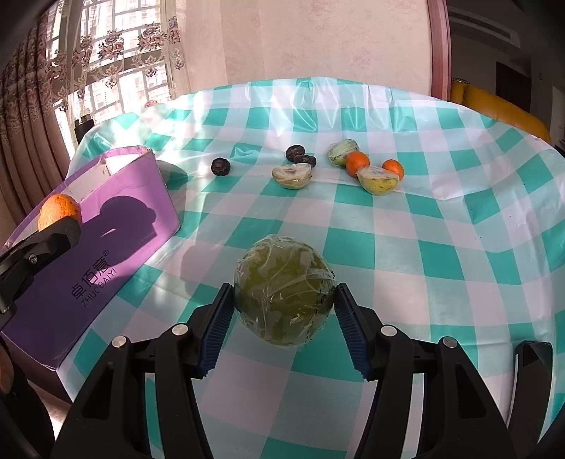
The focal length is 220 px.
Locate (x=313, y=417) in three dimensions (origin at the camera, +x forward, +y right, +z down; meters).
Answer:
(0.110, 0.020, 0.126)

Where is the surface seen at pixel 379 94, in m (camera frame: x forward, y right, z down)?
(0.356, 0.201, -0.295)

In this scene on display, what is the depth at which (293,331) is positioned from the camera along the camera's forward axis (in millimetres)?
96

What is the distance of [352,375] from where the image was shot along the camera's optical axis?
131mm

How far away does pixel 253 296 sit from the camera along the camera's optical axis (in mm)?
98

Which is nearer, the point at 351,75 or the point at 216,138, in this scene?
the point at 216,138

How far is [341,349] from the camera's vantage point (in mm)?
148

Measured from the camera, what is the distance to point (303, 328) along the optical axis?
0.316 ft

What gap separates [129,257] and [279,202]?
213mm

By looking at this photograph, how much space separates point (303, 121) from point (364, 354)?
1.536 ft

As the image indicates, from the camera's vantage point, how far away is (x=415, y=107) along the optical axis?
33.5 centimetres

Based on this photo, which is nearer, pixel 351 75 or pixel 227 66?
pixel 351 75

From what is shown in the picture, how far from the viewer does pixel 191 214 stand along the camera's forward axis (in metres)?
0.305

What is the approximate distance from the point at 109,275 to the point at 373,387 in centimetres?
27.8

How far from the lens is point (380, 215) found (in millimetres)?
266

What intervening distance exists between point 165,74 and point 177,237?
1.218 metres

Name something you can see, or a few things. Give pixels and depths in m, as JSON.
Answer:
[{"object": "plastic-wrapped green fruit", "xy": [284, 293], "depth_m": 0.094}]

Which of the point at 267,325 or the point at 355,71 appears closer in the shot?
the point at 267,325
